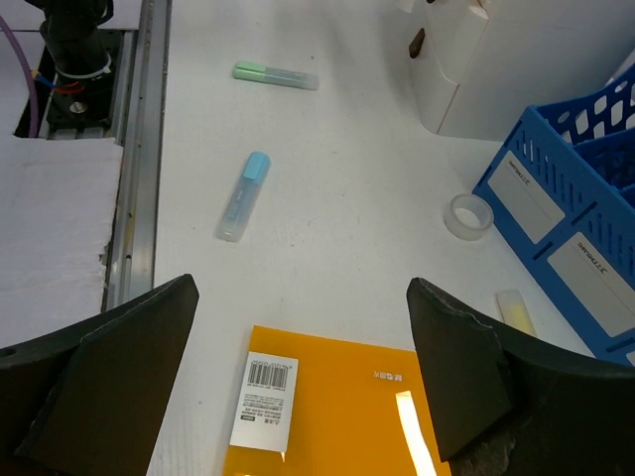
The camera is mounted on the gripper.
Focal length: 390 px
From the viewpoint of this photo, the surface at x=406, y=439 is 31 centimeters away.
The distance from the surface at x=316, y=382 to the surface at x=406, y=439 is 8 centimeters.
The distance between the lens and the surface at x=291, y=400 is 31 centimeters.
The surface at x=108, y=265 and the surface at x=306, y=447 sit about 25 centimeters from each other.
From where the picture was taken, the surface at x=306, y=447 is about 29 centimeters away.
The estimated depth of the surface at x=205, y=238 from the camera is 39 centimeters.
The distance between the lens and the surface at x=316, y=382 is 32 centimeters.
The camera depth at the surface at x=28, y=233 is 38 centimeters.
